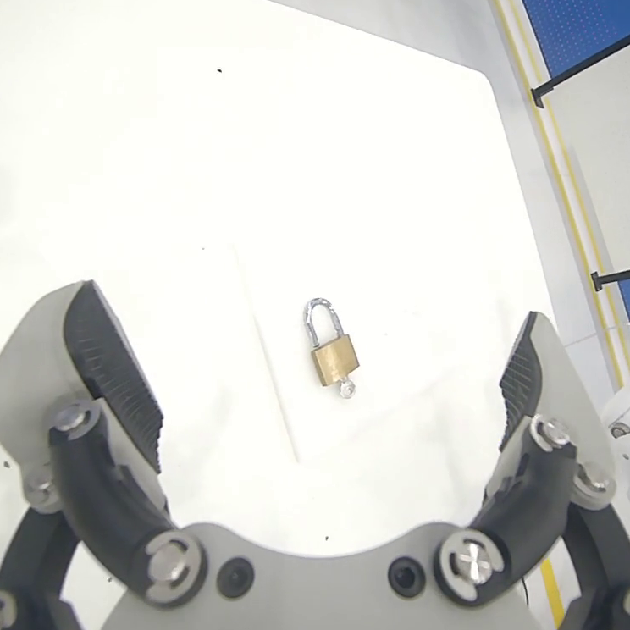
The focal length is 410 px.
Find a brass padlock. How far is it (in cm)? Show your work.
Location: (334, 357)
Edges: (315, 298), (347, 397)
Apparent size = √((347 - 315)² + (397 - 298)²) = 104 px
Actual size ≈ 9.8 cm
Depth = focal length × actual size / apparent size = 410 × 9.8 / 104 = 38.6 cm
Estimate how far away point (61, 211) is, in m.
0.261
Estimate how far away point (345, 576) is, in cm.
6.0
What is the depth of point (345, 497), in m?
0.368
